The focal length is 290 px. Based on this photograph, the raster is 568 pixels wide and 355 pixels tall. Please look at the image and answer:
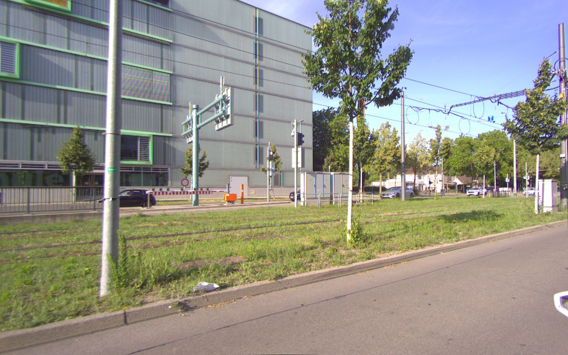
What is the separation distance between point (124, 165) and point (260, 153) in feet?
56.5

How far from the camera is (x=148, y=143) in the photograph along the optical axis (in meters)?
32.9

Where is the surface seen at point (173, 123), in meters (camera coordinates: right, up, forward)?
(-13.56, 6.53, 34.99)

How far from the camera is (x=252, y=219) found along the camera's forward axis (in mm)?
11298

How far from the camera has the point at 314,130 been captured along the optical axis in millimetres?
50634

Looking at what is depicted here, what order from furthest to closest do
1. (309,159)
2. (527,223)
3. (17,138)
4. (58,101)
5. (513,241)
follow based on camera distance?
1. (309,159)
2. (58,101)
3. (17,138)
4. (527,223)
5. (513,241)

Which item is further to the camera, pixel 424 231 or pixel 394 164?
pixel 394 164

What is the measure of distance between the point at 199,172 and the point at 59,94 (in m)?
15.2

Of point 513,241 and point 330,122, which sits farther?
point 330,122

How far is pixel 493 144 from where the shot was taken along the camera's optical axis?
75228 mm

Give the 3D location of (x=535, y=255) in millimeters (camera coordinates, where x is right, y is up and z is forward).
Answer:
(5217, -1530, 6096)

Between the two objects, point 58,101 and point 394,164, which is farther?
point 394,164

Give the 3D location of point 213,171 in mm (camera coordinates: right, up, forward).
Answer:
(-9430, 1055, 37860)

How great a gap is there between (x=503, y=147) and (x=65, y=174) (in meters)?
91.9

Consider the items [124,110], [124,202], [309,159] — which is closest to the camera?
[124,202]

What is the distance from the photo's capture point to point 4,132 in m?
26.7

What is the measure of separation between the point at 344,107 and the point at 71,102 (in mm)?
33110

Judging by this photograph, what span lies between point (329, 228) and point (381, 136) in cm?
4091

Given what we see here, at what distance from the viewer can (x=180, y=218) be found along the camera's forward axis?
463 inches

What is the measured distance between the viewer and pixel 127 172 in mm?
32159

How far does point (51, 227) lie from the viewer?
9219 millimetres

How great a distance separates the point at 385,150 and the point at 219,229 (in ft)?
150

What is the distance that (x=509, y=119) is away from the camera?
13.8 metres
